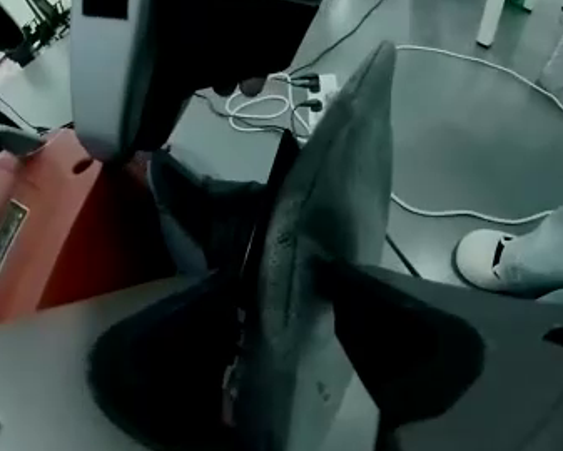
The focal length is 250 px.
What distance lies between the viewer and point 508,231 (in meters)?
0.478

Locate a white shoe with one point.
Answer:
[493, 259]

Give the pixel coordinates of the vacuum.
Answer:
(19, 222)

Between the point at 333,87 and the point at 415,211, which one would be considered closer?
the point at 415,211

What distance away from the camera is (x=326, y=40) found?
87.2 cm

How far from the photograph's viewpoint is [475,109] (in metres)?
0.604

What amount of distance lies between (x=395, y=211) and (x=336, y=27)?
3.063 ft

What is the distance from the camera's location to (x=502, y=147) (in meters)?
0.545

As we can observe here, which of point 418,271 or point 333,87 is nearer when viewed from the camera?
point 418,271

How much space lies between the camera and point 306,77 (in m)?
0.773

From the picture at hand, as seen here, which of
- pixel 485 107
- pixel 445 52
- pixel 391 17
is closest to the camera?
pixel 485 107

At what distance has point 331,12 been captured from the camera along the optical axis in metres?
0.971

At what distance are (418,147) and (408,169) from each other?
0.079m

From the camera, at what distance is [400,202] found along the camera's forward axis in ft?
1.868

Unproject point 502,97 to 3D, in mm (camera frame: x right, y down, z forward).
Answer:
(737, -364, 592)

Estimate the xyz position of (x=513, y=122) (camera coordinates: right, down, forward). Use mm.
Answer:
(710, -257, 555)

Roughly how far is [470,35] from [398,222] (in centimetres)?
96.5

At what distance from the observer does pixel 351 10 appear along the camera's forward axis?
0.946m

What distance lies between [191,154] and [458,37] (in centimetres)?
119.1
